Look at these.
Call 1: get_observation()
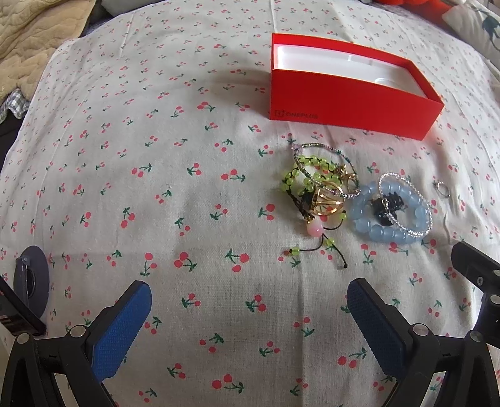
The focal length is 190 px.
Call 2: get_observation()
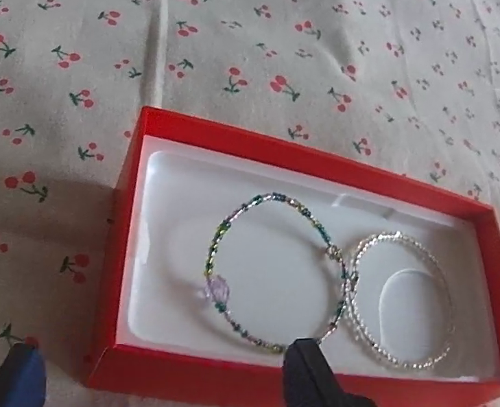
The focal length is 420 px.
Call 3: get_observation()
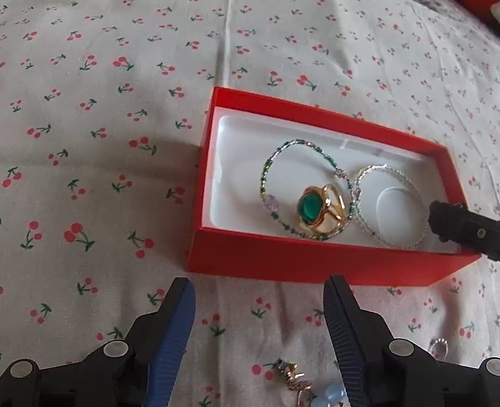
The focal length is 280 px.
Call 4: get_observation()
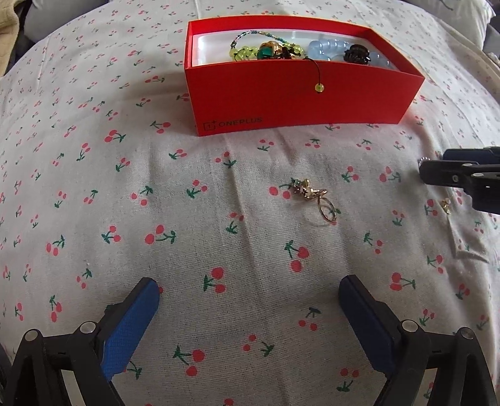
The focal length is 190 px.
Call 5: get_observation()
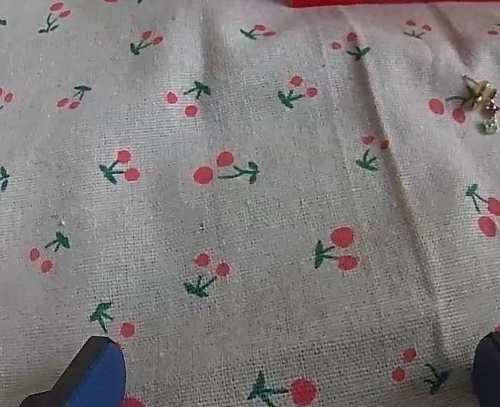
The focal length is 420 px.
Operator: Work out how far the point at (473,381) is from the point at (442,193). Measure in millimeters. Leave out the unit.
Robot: 56
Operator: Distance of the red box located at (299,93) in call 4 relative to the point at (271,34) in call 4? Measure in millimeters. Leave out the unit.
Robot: 78
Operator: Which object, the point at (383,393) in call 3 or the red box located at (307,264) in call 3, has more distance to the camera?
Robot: red box located at (307,264) in call 3
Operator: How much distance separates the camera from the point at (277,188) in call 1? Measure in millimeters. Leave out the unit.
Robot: 174
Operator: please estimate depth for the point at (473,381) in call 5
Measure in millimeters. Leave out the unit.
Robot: 104
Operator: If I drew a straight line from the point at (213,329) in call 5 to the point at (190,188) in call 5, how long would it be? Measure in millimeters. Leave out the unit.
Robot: 42
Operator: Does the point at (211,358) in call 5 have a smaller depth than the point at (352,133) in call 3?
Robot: yep
